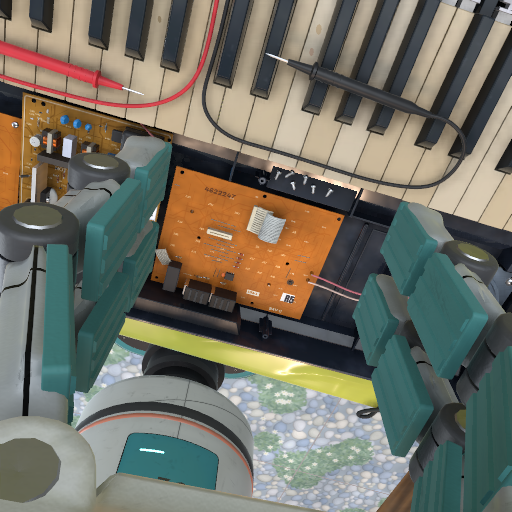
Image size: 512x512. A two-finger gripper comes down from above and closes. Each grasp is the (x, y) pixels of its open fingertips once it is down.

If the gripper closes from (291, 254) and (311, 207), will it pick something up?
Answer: No

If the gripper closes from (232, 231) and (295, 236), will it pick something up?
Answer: Yes

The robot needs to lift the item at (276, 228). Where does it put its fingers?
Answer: [[256, 247], [278, 198]]

